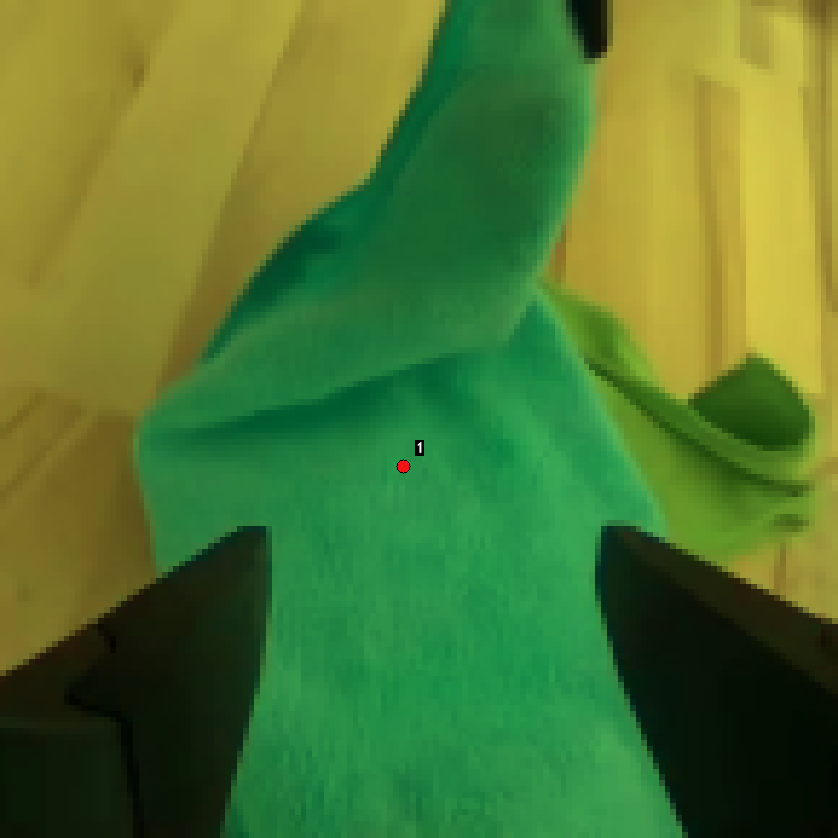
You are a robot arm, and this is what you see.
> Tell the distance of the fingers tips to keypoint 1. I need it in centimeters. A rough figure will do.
Roughly 10 centimeters.
